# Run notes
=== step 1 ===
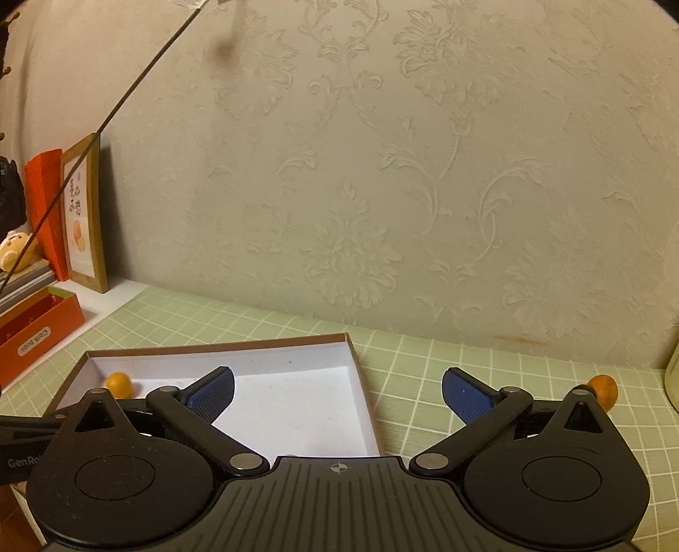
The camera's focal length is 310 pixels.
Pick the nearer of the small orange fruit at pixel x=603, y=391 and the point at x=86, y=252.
Of the two, the small orange fruit at pixel x=603, y=391 and the point at x=86, y=252, the one nearest the camera is the small orange fruit at pixel x=603, y=391.

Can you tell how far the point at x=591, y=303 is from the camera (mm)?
Relative to the camera, the point at x=591, y=303 sits at a depth of 306 millimetres.

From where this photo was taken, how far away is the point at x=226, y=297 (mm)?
The point at x=226, y=297 is at a depth of 529 millimetres.

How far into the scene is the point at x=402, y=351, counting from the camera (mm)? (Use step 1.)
The range from the camera to the point at x=402, y=351 is 374 millimetres.

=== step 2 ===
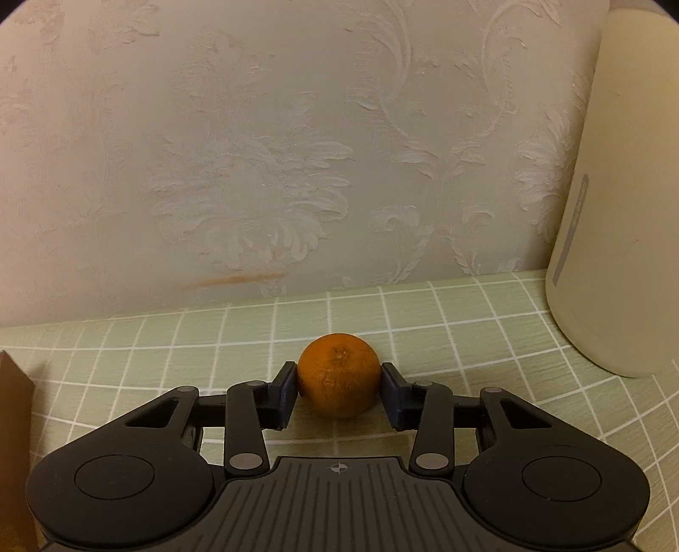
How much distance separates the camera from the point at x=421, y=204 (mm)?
The depth at the point at x=421, y=204 is 214 millimetres.

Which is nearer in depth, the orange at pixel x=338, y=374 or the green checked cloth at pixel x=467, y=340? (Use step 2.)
Of the orange at pixel x=338, y=374 and the green checked cloth at pixel x=467, y=340, the camera is closer to the orange.

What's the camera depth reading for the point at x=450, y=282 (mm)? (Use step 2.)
The point at x=450, y=282 has a depth from the camera of 232 millimetres.

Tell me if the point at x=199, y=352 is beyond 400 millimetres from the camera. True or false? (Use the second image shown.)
False

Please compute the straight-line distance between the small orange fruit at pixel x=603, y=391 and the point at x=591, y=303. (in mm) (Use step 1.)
Straight-line distance, the small orange fruit at pixel x=603, y=391 to the point at x=591, y=303: 123 millimetres.

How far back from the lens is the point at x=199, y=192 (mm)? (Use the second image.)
The distance from the camera to the point at x=199, y=192 comes out to 198 millimetres.

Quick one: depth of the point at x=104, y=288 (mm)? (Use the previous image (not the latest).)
The point at x=104, y=288 appears at a camera distance of 560 millimetres.

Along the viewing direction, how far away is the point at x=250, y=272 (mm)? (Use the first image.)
The camera sees the point at x=250, y=272 at a depth of 485 millimetres.

